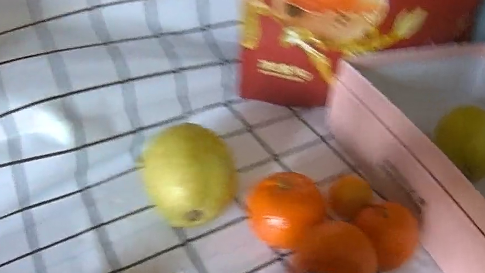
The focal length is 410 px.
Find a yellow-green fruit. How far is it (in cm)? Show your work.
Position in the image: (190, 180)
Opposite edges: (166, 129), (211, 219)
Apparent size = √((211 − 166)² + (219 − 129)²) = 101 px
True size ≈ 6.0 cm
Depth = focal length × true size ÷ apparent size = 410 × 6.0 ÷ 101 = 24.4 cm
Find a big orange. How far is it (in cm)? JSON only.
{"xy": [334, 250], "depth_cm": 20.6}
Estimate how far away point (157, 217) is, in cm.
27.0
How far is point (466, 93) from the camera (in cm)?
38.2
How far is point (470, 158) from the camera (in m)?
0.268
